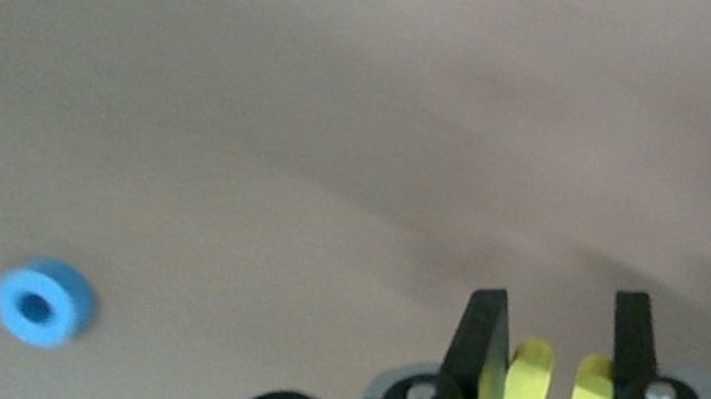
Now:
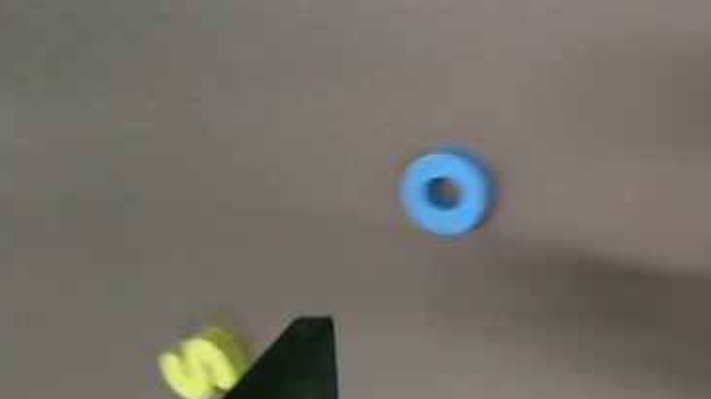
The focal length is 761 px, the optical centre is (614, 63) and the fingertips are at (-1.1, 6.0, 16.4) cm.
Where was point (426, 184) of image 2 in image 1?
[18, 297]
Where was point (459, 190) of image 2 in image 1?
[56, 305]
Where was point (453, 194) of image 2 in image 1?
[47, 310]
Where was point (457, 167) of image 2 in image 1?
[52, 286]
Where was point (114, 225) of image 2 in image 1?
out of view
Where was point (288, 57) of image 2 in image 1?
out of view
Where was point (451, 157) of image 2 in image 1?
[46, 277]
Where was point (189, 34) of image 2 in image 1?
out of view
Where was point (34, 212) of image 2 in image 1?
out of view
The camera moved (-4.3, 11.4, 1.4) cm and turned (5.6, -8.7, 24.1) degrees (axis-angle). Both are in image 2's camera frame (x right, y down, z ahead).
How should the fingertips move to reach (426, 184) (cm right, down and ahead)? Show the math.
Match in image 1: (18, 297)
Lens distortion: small
Without the rotation = (18, 297) rotated by (-5.6, 8.7, -24.1) degrees = (310, 548)
Parallax in y = 548 - 184 = 364 px
Pixels from centre = 548 - 63 = 485 px
Depth = (focal length · move down - pixels from centre · move ahead) / parallax = (761 · 11.4 - 485 · 1.4) / 364 = (8675.4 - 679) / 364 = 7996.4 / 364 = 22.0 cm
Right of the camera = (x - centre x) · depth / focal length = (426 - 614) · 22.0 / 761 = -5.4 cm
Down from the camera = (y - centre y) · depth / focal length = (184 - 63) · 22.0 / 761 = 3.5 cm
Offset = (right, down, depth) - fingertips = (-5.4, 3.5, 22.0) - (-1.1, 6.0, 16.4) = (-4.3, -2.5, 5.6) cm
Would closing now pinch that exact spot? no
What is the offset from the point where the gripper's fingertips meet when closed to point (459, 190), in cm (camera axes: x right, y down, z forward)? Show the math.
Match in image 1: (56, 305)
Lens distortion: small
Without the rotation = (56, 305) rotated by (-5.6, 8.7, -24.1) degrees = (344, 544)
Parallax in y = 544 - 190 = 354 px
Pixels from centre = 544 - 63 = 481 px
Depth = (focal length · move down - pixels from centre · move ahead) / parallax = (761 · 11.4 - 481 · 1.4) / 354 = (8675.4 - 673.4) / 354 = 8002 / 354 = 22.6 cm
Right of the camera = (x - centre x) · depth / focal length = (459 - 614) · 22.6 / 761 = -4.6 cm
Down from the camera = (y - centre y) · depth / focal length = (190 - 63) · 22.6 / 761 = 3.8 cm
Offset = (right, down, depth) - fingertips = (-4.6, 3.8, 22.6) - (-1.1, 6.0, 16.4) = (-3.5, -2.2, 6.2) cm
Would closing now pinch that exact spot? no
